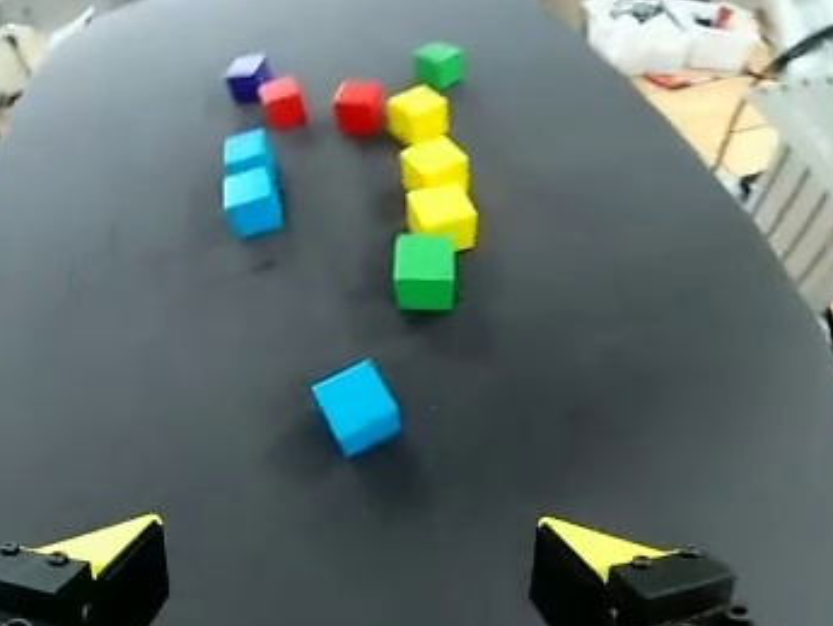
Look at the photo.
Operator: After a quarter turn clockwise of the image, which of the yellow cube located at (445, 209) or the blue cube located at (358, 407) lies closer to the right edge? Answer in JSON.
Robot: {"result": "the yellow cube"}
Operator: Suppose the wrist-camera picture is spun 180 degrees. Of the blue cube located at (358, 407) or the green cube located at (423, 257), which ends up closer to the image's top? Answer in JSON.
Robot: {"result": "the blue cube"}
